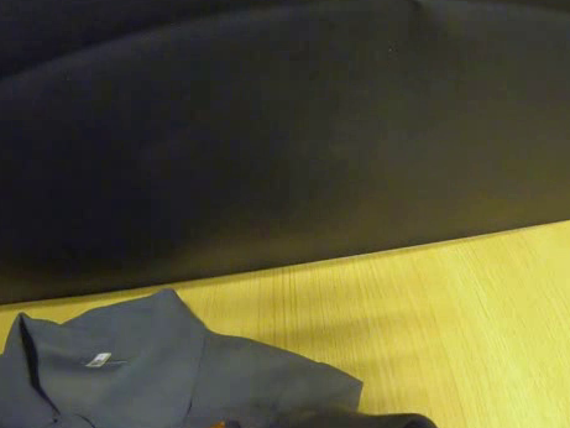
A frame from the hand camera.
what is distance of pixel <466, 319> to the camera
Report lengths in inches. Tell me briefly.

Depth: 9.9 inches.

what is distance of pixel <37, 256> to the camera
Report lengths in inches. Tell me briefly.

Depth: 10.3 inches.

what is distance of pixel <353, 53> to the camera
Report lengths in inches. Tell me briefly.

Depth: 6.8 inches.

